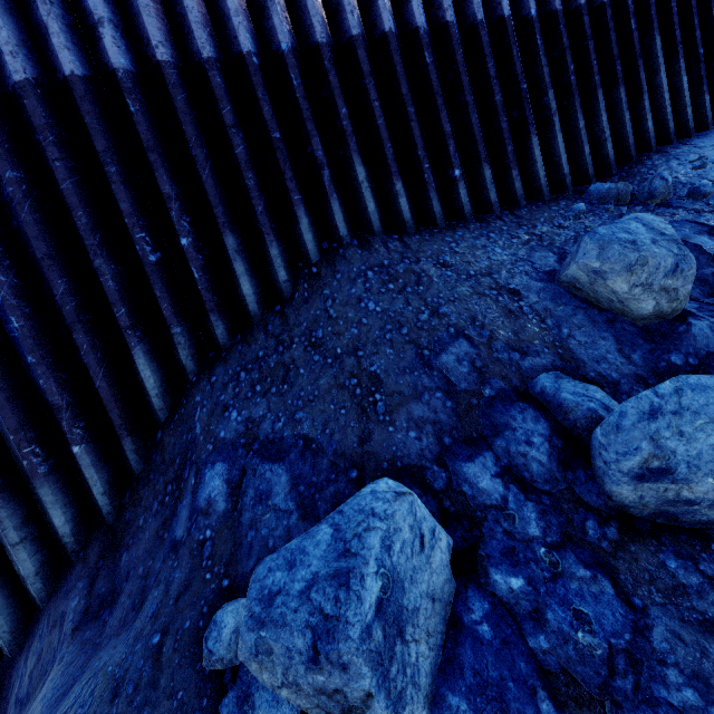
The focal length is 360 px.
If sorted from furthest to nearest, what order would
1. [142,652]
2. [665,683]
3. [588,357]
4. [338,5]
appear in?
[338,5] → [588,357] → [142,652] → [665,683]

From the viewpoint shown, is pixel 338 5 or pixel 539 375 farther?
pixel 338 5

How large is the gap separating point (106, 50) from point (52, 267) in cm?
255

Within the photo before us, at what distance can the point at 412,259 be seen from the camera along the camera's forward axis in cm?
475

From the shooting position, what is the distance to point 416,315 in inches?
162

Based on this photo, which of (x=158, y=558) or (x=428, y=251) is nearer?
(x=158, y=558)

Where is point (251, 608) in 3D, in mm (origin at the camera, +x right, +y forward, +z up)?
(-601, 2035, -1434)

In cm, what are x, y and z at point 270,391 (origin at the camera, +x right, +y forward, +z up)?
(-98, 404, -38)

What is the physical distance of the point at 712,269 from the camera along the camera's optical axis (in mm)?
4020

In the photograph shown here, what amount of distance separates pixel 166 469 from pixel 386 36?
6388 mm

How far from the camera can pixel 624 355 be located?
11.1 feet

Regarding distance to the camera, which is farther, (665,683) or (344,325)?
(344,325)

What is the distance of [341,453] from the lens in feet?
11.0

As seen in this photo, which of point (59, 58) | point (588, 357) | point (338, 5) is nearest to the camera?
point (588, 357)

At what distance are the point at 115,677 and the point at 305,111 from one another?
6219 mm

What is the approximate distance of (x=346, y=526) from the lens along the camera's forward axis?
2244 millimetres

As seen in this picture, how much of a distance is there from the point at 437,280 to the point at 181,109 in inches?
147

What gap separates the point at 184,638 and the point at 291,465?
1.49m

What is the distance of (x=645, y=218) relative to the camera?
354cm

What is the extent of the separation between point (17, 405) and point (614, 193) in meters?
8.40

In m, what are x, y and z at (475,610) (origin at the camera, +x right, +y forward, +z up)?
(0.73, 2.20, -1.56)

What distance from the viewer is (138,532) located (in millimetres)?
4125

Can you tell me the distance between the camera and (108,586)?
403cm
